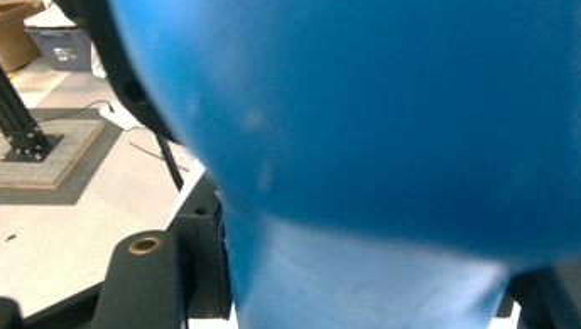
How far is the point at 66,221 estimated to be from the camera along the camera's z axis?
50.15 inches

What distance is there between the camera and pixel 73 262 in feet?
3.77

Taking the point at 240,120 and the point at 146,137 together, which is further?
the point at 146,137

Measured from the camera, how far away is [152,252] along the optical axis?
0.07m

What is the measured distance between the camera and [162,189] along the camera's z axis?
1363mm

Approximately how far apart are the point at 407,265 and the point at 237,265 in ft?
0.11

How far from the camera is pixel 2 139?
1642 mm

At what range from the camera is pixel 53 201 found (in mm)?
1349

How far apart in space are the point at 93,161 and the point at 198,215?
5.338ft

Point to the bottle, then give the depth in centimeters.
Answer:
[382,83], 4.0 centimeters

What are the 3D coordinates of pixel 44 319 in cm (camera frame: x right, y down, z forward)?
(-4.3, 2.7, 6.6)

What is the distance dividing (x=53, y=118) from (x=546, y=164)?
207.6 centimetres

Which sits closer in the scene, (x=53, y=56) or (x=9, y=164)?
(x=9, y=164)

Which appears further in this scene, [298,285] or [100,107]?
[100,107]

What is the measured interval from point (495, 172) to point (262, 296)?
0.161 feet

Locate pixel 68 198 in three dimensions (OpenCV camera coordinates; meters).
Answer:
(-0.811, 0.123, 1.359)

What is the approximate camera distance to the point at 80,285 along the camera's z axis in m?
1.08

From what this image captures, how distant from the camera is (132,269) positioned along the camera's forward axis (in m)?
0.07
